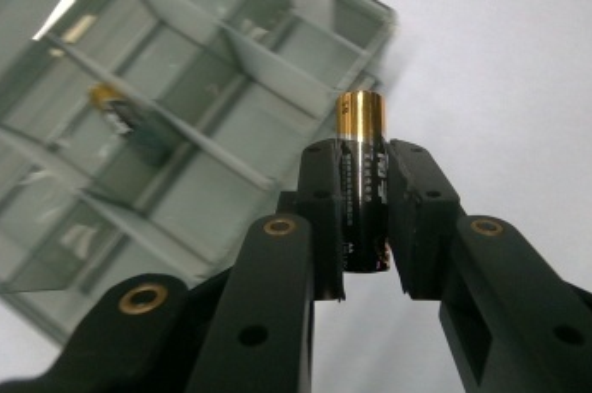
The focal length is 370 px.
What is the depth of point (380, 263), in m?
0.11
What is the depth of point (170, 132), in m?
0.18
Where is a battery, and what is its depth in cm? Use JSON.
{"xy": [360, 106], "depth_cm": 10.9}
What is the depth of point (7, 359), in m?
0.18
